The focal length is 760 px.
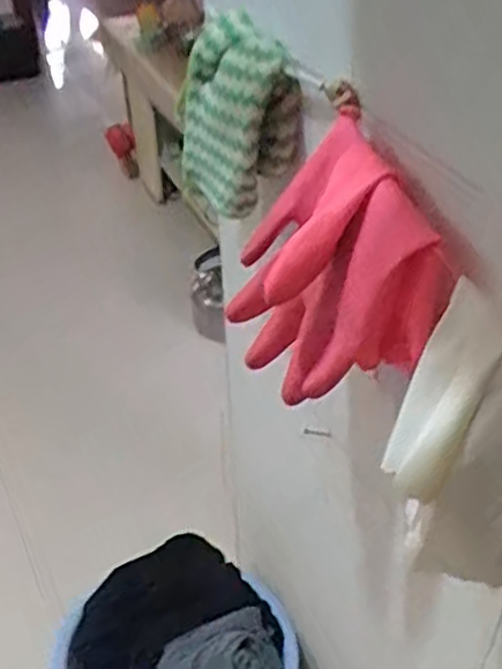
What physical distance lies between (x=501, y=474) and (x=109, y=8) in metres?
2.52

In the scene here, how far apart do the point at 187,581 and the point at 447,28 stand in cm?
80.3

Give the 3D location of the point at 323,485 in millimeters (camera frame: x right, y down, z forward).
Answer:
(101, 210, 1045)

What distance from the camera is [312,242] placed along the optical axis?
18.84 inches

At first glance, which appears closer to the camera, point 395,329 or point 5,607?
point 395,329

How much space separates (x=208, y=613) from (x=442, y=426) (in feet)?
2.33

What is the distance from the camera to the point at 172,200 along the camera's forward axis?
2.54 meters

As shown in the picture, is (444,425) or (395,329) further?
(395,329)

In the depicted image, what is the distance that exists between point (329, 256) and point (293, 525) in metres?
0.69

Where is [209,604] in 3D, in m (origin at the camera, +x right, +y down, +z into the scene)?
(-0.057, 0.368, 1.014)

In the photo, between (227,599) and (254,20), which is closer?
(254,20)

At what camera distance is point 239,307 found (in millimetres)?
561

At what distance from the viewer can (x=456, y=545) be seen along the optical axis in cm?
40.6

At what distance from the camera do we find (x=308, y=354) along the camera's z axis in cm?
52.9

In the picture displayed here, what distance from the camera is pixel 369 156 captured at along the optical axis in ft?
1.57

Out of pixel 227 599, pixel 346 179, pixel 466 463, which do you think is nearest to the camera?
pixel 466 463

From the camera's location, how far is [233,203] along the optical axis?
0.65 m

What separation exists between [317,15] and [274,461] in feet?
2.10

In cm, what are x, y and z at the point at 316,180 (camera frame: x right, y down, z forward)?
(4.5, -10.4, 52.2)

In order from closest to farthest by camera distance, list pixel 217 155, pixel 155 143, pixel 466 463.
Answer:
pixel 466 463 → pixel 217 155 → pixel 155 143

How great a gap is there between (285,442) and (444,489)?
70.2 centimetres

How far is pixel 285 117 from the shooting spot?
1.940ft

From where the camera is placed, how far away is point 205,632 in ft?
3.17
